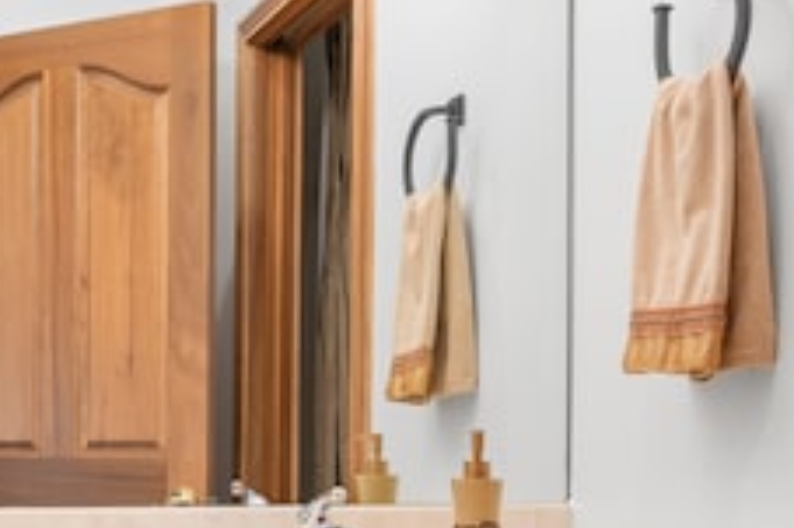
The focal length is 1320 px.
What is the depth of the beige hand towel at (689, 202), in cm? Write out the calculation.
Edge pixels: (701, 72), (701, 380)
True size: about 37.0 cm
Apparent size = 380 - 72 = 308 px
Depth = focal length * true size / apparent size = 1320 * 37.0 / 308 = 158.6 cm
